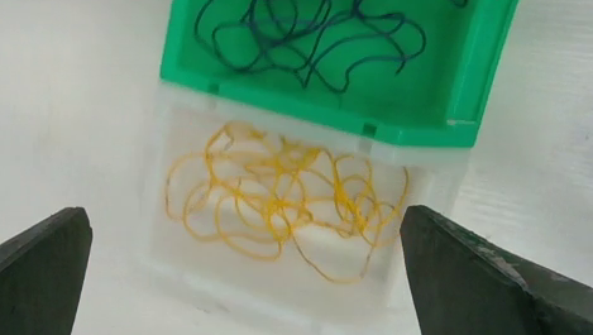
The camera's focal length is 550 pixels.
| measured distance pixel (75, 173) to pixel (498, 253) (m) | 0.39 |
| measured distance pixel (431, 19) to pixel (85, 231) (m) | 0.26 |
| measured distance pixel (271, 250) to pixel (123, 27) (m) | 0.20 |
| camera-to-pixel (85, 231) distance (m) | 0.14 |
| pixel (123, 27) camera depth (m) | 0.39 |
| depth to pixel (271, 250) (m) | 0.40 |
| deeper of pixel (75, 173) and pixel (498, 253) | pixel (75, 173) |
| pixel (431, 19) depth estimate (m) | 0.34 |
